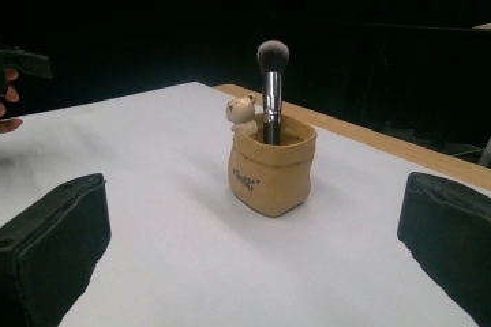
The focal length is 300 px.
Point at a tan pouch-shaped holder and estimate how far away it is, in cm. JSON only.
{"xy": [269, 168], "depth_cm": 25.7}
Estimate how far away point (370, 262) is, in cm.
23.8
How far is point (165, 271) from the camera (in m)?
0.232
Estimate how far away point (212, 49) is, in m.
1.041
